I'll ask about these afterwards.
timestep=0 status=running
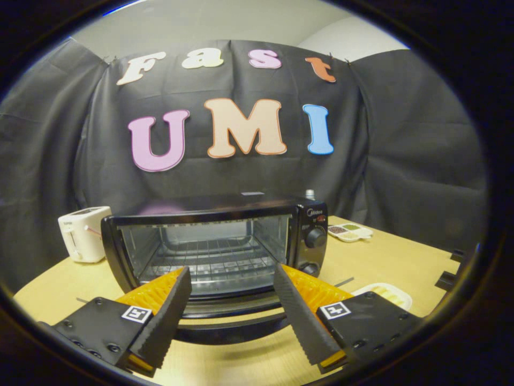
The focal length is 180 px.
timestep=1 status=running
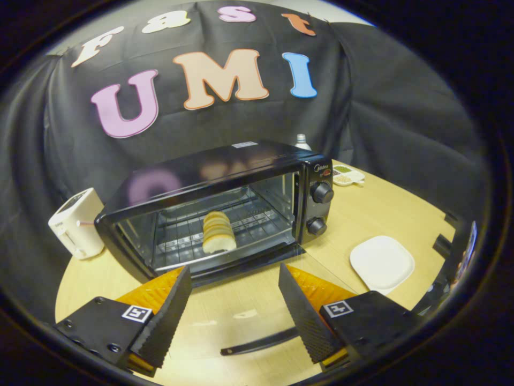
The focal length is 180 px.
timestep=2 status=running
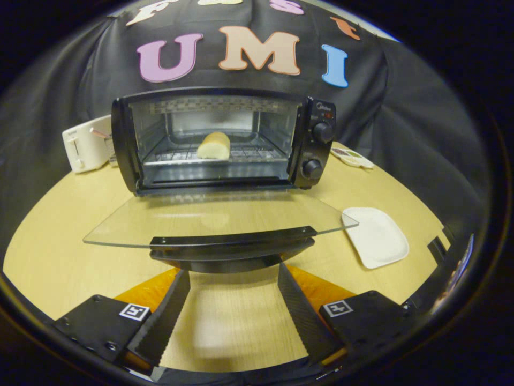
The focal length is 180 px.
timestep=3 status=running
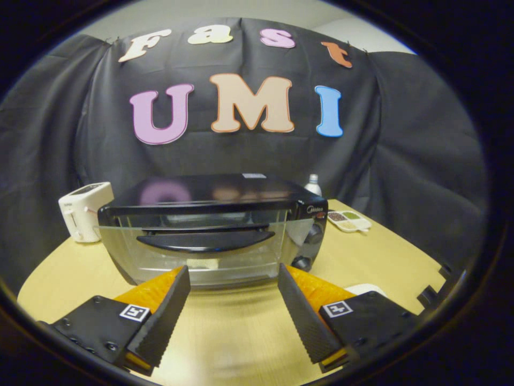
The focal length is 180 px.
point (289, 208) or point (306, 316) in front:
point (306, 316)
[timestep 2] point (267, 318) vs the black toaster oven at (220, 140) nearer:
point (267, 318)
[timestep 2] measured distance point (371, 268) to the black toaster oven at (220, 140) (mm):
319
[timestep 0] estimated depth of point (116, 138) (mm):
591
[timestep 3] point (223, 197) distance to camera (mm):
234
